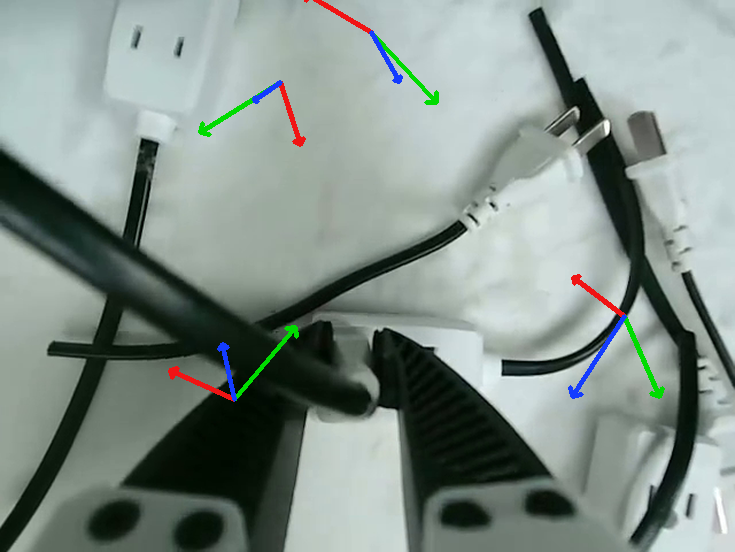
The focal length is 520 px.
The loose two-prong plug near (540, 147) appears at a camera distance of 170 millimetres.
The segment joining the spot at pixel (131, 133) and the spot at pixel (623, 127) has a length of 163 millimetres.
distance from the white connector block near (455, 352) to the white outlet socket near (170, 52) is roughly 124 millimetres
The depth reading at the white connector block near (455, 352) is 155 millimetres.
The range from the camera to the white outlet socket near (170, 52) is 156 millimetres.
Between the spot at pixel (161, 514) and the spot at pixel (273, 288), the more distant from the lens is the spot at pixel (273, 288).
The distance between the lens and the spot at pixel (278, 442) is 94 millimetres.
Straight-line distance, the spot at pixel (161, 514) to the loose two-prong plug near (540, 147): 148 millimetres.
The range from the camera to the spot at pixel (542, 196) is 173 millimetres.
